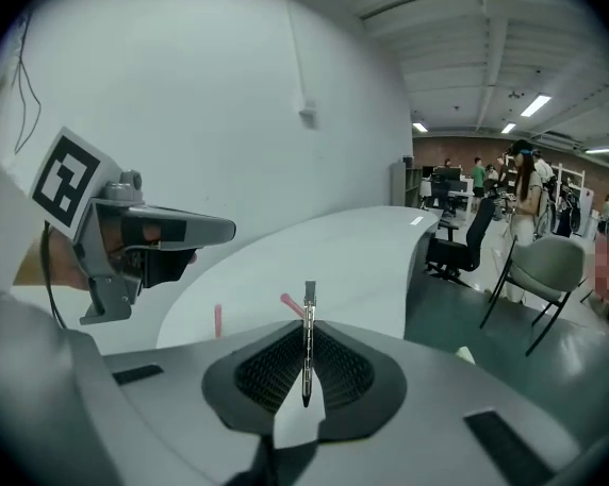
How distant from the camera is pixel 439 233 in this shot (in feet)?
8.450

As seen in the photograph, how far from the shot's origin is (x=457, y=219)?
3.065 metres

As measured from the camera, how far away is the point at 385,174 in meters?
1.338

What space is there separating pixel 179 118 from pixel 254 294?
605 millimetres

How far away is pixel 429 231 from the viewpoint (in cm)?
58.8

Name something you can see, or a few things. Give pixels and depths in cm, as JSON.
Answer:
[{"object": "thin dark pen", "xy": [308, 329], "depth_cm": 10.1}]

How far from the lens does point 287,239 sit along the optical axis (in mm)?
635

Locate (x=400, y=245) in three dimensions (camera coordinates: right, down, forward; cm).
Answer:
(31.1, 0.8, 47.6)

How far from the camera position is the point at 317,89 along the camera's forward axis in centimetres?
66.8

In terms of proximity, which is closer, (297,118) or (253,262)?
(253,262)

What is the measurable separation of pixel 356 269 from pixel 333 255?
0.319 ft

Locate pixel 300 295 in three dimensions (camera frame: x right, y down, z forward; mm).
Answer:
(-8, 113, 343)

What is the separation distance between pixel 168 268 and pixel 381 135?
1619 millimetres

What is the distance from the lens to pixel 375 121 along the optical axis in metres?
1.063

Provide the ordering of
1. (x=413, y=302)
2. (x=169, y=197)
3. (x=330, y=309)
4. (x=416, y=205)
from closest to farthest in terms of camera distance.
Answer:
(x=330, y=309) → (x=169, y=197) → (x=413, y=302) → (x=416, y=205)

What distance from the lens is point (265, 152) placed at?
2.002 feet

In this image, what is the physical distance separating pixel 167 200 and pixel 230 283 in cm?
34.9

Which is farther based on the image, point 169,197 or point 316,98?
point 316,98
